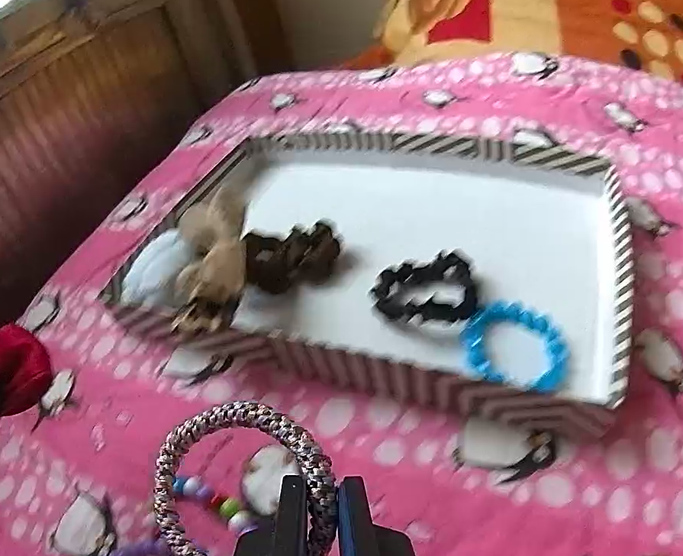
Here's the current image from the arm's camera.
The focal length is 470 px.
Query: Work out how far the striped tray at (384, 376) is from the spot at pixel (564, 111). (in cm) No need to be exact.
Result: 34 cm
Query: I want to know how far the spot at pixel (538, 288) is from the camera. (in cm) No need to be exact.
Result: 28 cm
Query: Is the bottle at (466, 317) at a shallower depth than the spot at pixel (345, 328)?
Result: The camera can't see the bottle from here.
Query: How long would a straight line from the spot at pixel (412, 473) to the spot at pixel (175, 255) be, in cm? No need to be exact.
Result: 21 cm
